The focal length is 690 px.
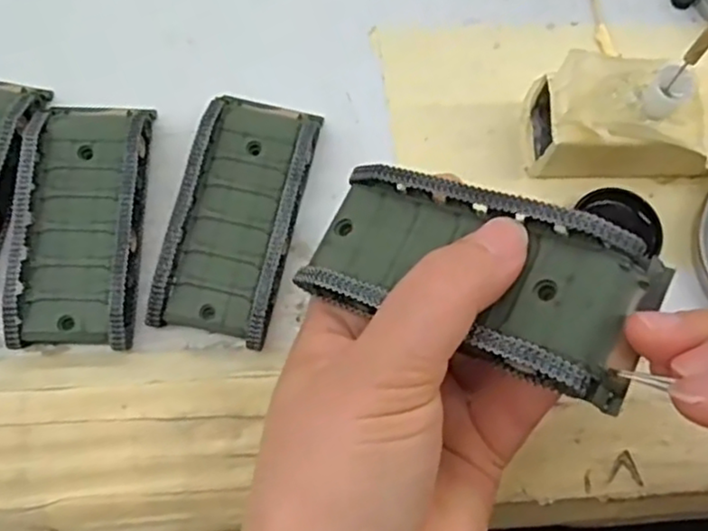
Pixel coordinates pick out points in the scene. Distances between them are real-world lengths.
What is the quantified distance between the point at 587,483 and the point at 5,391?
212 mm

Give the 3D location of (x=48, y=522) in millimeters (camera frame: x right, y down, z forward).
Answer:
(-105, 88, 238)

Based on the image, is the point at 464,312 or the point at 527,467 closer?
the point at 464,312

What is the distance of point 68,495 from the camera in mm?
239

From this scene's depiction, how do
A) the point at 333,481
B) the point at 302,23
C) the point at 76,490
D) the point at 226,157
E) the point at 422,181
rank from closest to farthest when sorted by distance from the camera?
the point at 333,481 → the point at 422,181 → the point at 76,490 → the point at 226,157 → the point at 302,23

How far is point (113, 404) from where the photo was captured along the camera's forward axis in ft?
0.810

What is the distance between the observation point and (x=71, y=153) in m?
0.265

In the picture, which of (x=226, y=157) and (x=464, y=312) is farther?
(x=226, y=157)

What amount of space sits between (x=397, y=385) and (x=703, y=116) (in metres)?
0.169

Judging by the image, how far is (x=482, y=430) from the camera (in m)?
0.196

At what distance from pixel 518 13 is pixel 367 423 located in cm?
21.4

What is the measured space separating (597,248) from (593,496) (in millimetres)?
114

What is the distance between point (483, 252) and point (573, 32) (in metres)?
0.168

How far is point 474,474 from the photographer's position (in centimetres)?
19.4

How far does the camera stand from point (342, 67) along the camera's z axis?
0.293 m

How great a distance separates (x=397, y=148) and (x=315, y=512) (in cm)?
16.5

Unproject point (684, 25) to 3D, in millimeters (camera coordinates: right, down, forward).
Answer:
(145, -105, 303)

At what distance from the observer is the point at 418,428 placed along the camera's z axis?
0.165m

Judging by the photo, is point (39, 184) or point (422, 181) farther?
point (39, 184)

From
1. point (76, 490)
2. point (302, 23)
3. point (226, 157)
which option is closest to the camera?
point (76, 490)

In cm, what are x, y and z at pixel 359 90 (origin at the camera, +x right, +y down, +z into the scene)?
(0.2, -7.3, 28.9)

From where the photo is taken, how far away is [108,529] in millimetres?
239

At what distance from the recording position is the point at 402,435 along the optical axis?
0.163 m
